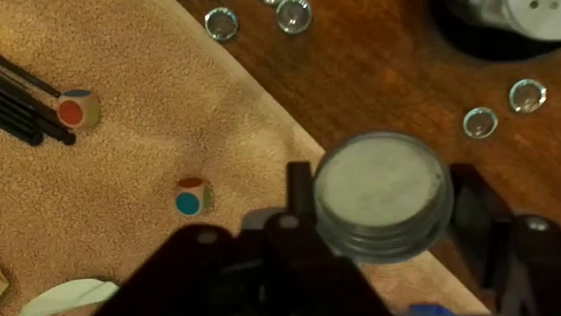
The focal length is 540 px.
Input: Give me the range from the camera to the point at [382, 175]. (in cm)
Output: Maybe 17.3 cm.
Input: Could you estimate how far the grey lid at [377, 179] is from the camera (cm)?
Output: Estimated at 17.3 cm.
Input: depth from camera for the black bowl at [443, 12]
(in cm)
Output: That's 27.1 cm.
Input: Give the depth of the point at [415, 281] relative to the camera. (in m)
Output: That's 0.368 m.
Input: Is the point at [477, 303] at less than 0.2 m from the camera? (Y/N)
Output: N
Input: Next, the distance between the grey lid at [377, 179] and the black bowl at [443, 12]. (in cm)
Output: Roughly 13.8 cm in a straight line.
